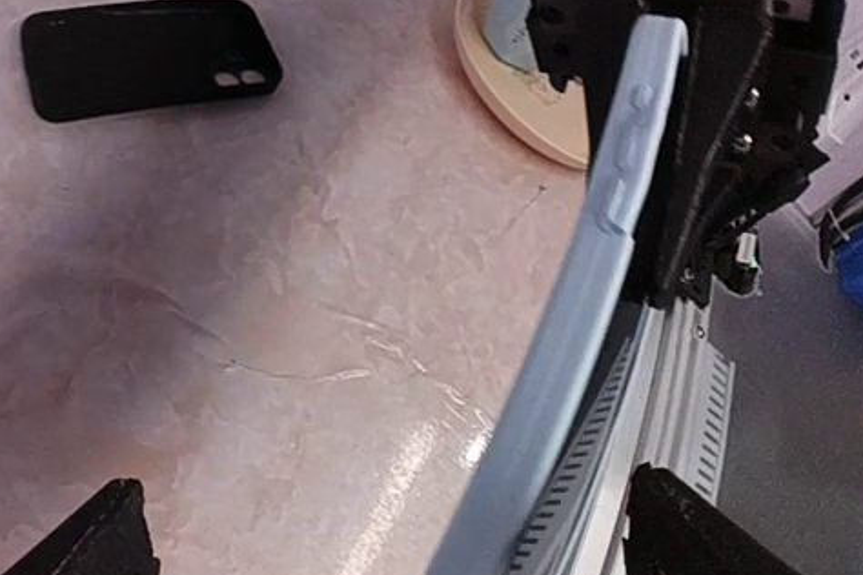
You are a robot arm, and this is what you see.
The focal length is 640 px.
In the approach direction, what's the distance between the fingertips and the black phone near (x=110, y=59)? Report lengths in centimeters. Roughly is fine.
Approx. 27 cm

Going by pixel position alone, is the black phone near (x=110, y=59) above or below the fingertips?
Above

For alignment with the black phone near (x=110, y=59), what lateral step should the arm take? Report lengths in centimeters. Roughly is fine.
Left by 15 cm

